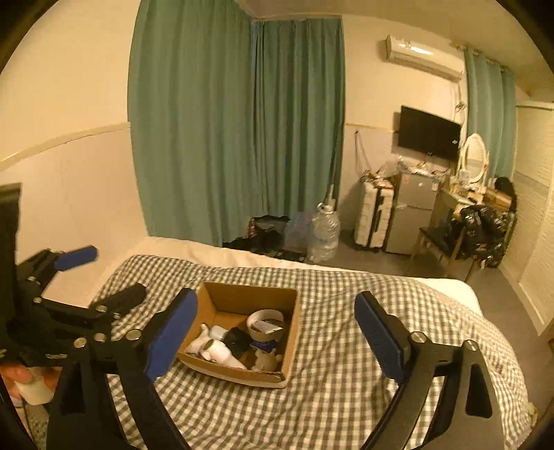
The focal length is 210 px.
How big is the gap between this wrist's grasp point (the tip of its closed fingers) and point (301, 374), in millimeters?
313

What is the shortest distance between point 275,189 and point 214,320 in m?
2.079

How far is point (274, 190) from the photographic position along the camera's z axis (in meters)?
2.415

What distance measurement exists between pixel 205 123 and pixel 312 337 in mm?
1412

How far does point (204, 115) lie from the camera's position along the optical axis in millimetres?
1218

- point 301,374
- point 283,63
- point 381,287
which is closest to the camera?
point 301,374

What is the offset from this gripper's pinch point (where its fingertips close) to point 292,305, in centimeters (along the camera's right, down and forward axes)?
(2.6, 11.5, 30.0)

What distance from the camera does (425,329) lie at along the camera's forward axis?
0.991 feet

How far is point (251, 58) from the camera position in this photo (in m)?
1.663

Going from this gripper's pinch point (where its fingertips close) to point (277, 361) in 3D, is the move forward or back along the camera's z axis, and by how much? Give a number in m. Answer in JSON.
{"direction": "forward", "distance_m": 0.222}

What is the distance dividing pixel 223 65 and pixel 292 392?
1.875 metres

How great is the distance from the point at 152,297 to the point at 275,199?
2.081 m

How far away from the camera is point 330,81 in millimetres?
1683

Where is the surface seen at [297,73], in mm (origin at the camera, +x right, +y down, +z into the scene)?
(193, -1623, 1723)

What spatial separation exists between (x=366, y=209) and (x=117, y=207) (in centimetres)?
173.8

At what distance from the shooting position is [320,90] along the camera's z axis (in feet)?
5.797

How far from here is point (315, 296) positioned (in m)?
0.504

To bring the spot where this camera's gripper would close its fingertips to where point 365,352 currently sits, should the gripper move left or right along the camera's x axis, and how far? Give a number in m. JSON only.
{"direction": "right", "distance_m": 0.160}

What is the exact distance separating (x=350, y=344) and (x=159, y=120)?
1210mm

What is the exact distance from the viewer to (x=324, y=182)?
221.2 centimetres

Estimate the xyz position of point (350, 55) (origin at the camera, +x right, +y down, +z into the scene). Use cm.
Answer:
(69.7, -173.7, 145.9)

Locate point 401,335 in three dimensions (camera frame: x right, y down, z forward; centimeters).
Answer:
(5.5, 4.6, 7.6)

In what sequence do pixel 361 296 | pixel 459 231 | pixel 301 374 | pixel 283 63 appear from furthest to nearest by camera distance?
pixel 283 63 > pixel 459 231 > pixel 301 374 > pixel 361 296

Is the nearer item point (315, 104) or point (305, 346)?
point (305, 346)

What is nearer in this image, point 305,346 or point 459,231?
point 305,346

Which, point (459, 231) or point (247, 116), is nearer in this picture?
point (459, 231)

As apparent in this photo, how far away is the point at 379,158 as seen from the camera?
184.9cm
